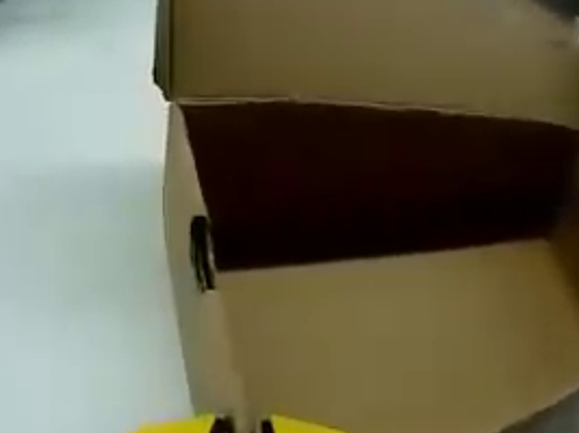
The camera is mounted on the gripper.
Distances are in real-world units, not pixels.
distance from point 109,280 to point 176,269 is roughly 5.0cm
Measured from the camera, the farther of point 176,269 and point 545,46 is point 545,46.
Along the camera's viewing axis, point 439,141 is 24.2cm out.
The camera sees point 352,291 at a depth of 24.6cm.
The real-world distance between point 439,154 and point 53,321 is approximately 22.3cm.
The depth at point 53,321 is 19.8cm.
